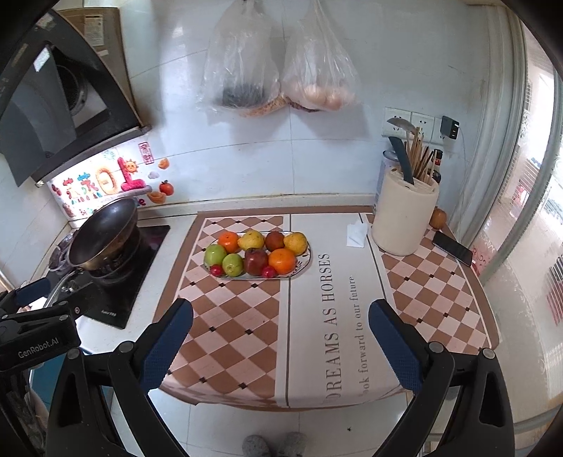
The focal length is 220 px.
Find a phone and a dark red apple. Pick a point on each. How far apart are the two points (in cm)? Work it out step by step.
Phone: at (446, 243), depth ≈ 54.8 cm
Dark red apple: at (255, 257), depth ≈ 49.9 cm
Offset in the image plane ≈ 59.3 cm
Depth offset = 54.8 − 49.9 = 4.9 cm
Total distance = √(offset in the image plane² + depth offset²) = √(59.3² + 4.9²) = 59.5 cm
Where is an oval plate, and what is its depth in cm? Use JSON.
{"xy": [303, 259], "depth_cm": 54.7}
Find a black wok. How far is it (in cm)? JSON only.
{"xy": [98, 242], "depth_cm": 57.8}
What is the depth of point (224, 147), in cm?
59.4
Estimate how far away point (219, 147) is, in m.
0.595
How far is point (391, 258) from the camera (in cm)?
54.5
